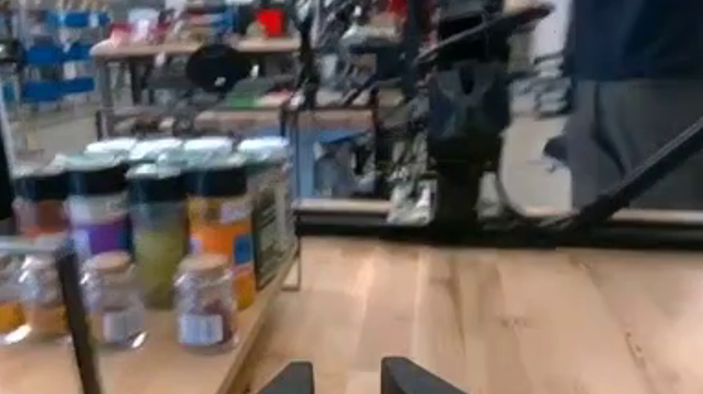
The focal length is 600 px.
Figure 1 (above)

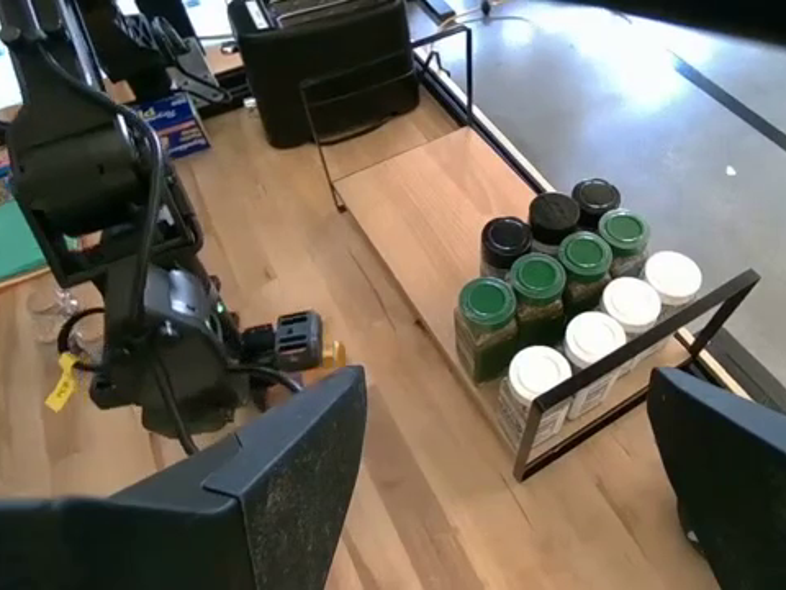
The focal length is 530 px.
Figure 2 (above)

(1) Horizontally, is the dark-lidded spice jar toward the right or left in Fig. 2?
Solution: right
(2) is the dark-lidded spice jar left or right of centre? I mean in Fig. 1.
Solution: left
